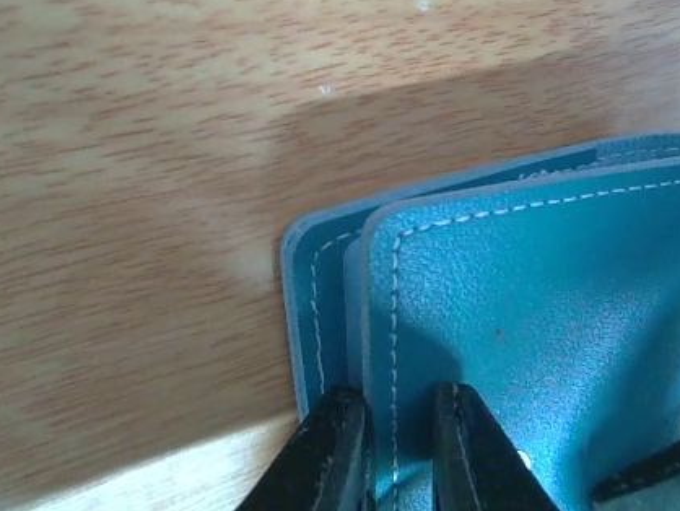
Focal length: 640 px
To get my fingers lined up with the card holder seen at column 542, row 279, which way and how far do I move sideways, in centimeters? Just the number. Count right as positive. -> 2.1
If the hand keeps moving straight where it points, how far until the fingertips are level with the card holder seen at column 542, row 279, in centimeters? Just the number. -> 0.9
